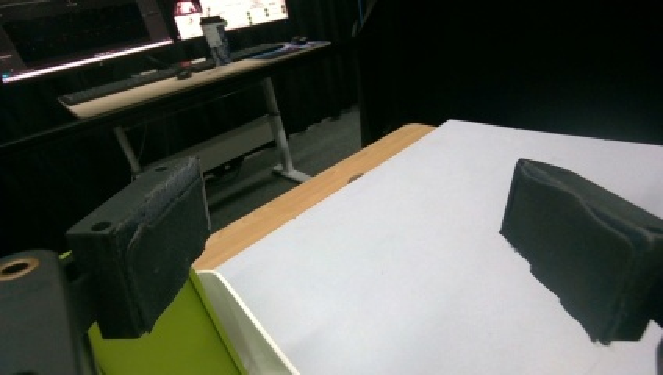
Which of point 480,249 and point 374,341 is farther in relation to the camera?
point 480,249

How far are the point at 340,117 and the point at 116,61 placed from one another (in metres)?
1.659

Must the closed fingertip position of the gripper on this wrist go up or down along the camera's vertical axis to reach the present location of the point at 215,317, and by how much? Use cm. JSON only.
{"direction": "down", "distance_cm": 9.1}

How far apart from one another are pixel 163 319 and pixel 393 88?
4.692 feet

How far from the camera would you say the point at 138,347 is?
21.8 centimetres

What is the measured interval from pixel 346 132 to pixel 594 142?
6.528 feet

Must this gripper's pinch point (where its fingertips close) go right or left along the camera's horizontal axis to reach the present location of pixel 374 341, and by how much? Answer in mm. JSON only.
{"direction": "right", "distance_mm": 26}

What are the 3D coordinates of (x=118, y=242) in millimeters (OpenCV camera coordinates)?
(-39, 10, 62)

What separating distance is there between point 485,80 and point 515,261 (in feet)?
3.384

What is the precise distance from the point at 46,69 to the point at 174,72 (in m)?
0.446

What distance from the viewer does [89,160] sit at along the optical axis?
1.633 m

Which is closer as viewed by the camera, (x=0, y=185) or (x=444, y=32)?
(x=444, y=32)

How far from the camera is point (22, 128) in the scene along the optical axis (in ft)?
4.897

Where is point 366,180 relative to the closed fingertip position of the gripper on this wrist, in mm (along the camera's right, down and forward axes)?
(44, -13, 410)

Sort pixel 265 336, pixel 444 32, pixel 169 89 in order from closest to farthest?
pixel 265 336
pixel 169 89
pixel 444 32

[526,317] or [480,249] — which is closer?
[526,317]

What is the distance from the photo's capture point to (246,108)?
2.063 m

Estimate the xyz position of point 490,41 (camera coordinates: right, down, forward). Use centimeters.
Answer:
(52.7, -48.6, 111.8)

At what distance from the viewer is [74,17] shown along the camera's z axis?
1.261 meters

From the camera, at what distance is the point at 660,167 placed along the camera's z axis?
0.421 m

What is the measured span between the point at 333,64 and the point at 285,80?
0.439 metres

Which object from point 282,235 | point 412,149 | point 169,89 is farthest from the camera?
point 169,89

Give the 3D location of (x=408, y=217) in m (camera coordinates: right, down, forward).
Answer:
(0.096, 0.037, 0.421)

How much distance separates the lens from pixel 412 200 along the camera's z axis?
1.491 ft

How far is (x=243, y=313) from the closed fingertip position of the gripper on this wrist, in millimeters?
145

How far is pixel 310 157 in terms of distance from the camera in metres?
2.161

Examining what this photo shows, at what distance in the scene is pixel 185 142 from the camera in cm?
188.4
